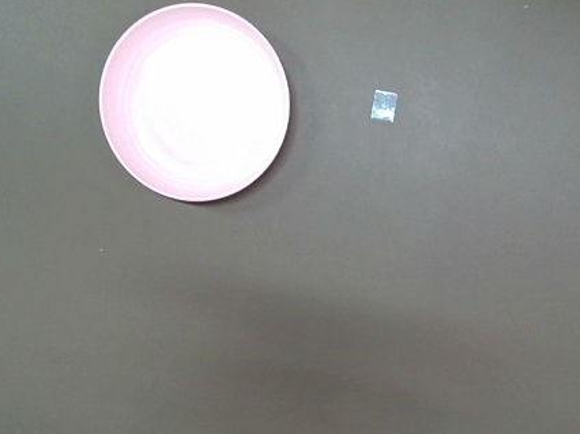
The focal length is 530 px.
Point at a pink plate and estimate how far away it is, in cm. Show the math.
Location: (194, 90)
Opposite edges: (194, 3), (194, 200)
Size in the image = 200 - 3 = 197 px
Real size: about 19.7 cm
Distance from the camera = focal length * real size / size in the image = 530 * 19.7 / 197 = 53.0 cm
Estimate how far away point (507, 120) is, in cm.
54.9
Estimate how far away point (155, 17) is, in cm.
52.9
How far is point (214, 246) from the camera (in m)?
0.579
